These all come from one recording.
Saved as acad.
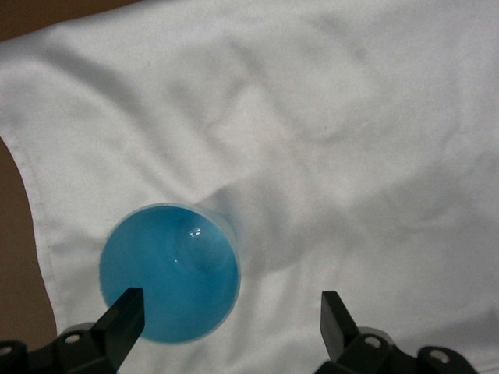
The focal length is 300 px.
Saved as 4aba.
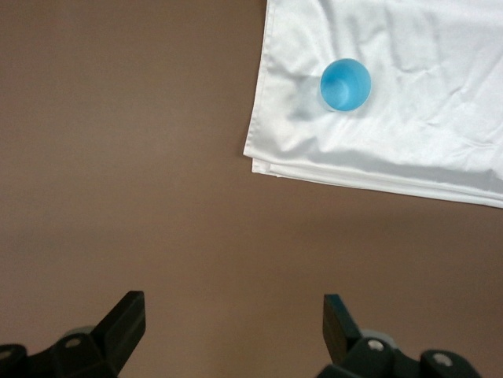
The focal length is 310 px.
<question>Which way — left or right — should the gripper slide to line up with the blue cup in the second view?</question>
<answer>right</answer>
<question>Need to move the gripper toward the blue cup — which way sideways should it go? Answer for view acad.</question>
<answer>left</answer>
